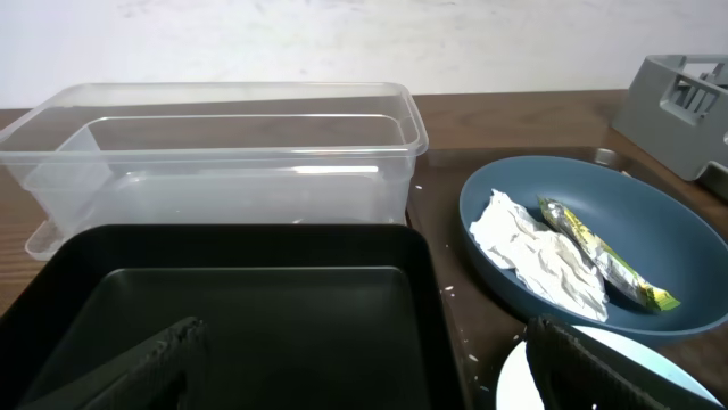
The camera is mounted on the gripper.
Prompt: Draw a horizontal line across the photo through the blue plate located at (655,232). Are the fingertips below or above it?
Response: Below

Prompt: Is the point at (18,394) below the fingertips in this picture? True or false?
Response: True

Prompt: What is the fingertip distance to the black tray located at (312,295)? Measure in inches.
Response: ~7.8 in

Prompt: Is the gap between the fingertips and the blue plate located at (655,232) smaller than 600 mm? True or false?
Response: True

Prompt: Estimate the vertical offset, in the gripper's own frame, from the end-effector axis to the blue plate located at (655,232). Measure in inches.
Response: 3.6 in down

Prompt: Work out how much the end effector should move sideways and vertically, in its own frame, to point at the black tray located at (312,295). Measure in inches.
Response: 1.7 in left and 4.6 in down

